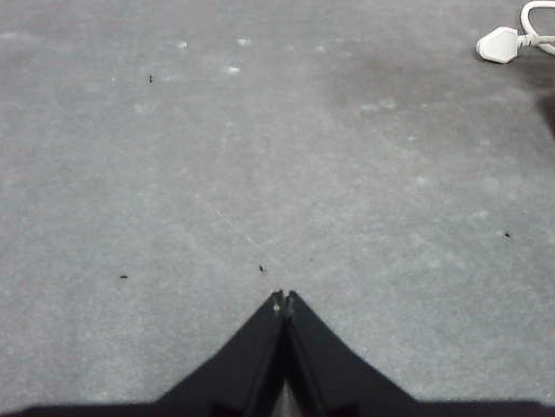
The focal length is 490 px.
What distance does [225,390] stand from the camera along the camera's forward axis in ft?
0.268

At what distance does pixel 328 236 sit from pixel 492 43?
313mm

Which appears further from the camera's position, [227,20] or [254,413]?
[227,20]

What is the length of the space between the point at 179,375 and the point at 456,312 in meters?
0.135

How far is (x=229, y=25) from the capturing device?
548 mm

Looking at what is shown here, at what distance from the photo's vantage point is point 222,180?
1.061ft

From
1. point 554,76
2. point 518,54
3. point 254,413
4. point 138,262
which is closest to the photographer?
point 254,413

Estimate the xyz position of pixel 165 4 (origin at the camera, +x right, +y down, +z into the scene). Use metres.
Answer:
(-0.135, -0.246, 0.599)

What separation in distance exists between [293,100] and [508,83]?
0.647 ft

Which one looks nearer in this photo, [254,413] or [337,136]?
[254,413]

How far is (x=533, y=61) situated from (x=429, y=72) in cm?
11.2

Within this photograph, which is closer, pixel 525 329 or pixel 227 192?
pixel 525 329

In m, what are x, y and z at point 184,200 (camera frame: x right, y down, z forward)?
(-0.058, -0.005, 0.308)

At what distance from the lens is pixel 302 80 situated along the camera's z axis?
17.35 inches

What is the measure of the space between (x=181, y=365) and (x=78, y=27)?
0.446m

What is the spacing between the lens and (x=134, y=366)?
0.713 ft

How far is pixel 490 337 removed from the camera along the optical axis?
0.231 meters

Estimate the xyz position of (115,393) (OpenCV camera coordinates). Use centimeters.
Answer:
(-6.7, 7.7, 20.8)

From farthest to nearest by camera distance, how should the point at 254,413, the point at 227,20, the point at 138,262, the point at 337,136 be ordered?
1. the point at 227,20
2. the point at 337,136
3. the point at 138,262
4. the point at 254,413

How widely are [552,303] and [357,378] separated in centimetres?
20.4

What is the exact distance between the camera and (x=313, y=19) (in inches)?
22.34

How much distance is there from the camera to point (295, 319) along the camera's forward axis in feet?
0.362

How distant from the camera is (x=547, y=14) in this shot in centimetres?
59.5
